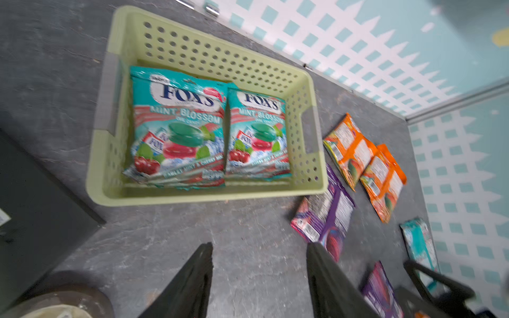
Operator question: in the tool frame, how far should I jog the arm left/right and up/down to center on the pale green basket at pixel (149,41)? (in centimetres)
Move the gripper 14.6 centimetres to the left and 10.7 centimetres up.
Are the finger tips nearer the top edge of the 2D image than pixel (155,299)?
Yes.
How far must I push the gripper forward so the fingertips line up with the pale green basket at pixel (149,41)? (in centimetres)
That'd be 21.8 centimetres.
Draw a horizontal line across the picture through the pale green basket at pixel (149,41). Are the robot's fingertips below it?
Yes.
